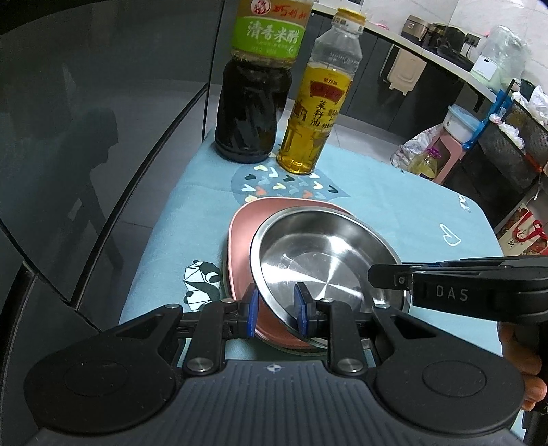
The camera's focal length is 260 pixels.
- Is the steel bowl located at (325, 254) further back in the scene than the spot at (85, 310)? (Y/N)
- N
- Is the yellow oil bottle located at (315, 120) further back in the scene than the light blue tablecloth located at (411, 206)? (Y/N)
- N
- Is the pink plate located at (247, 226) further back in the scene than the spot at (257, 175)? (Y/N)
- N
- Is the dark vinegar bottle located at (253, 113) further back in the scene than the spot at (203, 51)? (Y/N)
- N
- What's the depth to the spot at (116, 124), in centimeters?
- 28.3 cm or so.
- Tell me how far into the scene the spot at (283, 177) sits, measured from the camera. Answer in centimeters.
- Roughly 32.4 cm from the viewpoint.
